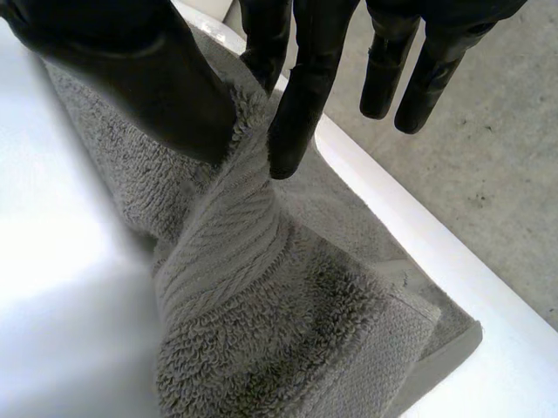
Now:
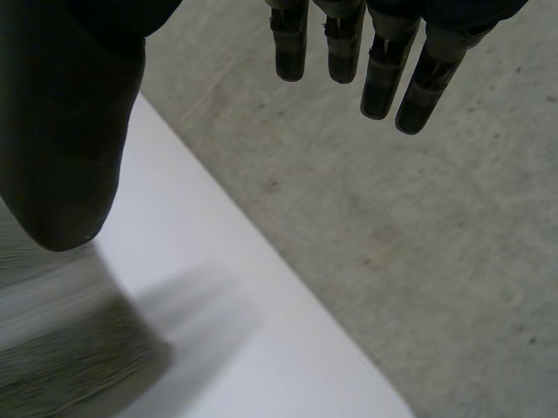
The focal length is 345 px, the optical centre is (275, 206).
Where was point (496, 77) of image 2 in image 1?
out of view
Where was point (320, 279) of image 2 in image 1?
[547, 299]
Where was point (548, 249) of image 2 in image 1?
out of view
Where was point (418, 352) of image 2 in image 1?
out of view
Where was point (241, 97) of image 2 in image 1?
[440, 116]
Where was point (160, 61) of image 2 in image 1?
[354, 93]
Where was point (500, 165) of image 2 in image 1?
out of view
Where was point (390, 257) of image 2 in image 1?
out of view
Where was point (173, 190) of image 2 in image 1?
[393, 208]
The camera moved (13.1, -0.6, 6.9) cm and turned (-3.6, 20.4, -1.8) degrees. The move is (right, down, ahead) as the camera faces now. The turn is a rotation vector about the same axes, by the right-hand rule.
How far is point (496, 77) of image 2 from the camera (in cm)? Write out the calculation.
In image 1: out of view, so can't triangulate
Estimated depth ≈ 47.7 cm
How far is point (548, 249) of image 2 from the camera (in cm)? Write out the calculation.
In image 1: out of view, so can't triangulate
Estimated depth ≈ 47.4 cm
